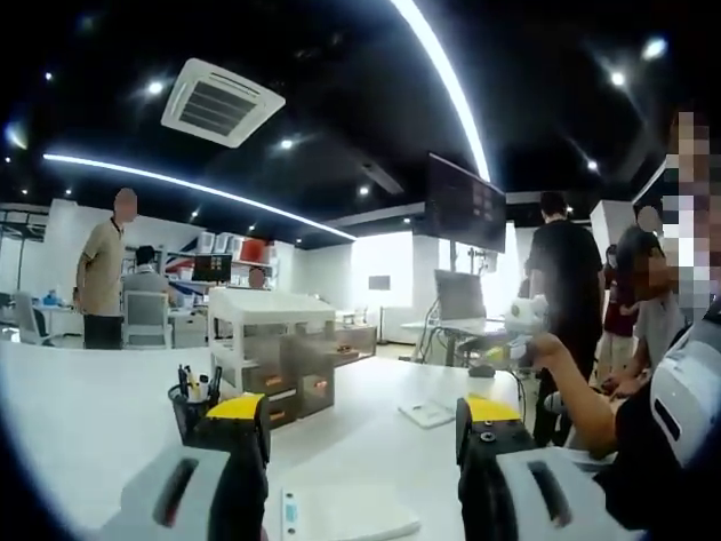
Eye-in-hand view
- camera proximity the point at (263, 118) vs the point at (321, 215): point at (263, 118)
- the point at (342, 114) z distance from camera (m): 2.24
- lens-to-point at (490, 110) distance (m): 1.81
- 3D dist the point at (490, 110) to the point at (342, 114) (m): 1.59
- depth at the point at (384, 254) (m): 5.42
- viewer distance to the point at (307, 93) (m): 1.88
- the point at (238, 217) camera depth (m): 4.77
- real distance the point at (384, 254) to the point at (263, 118) (m): 4.14
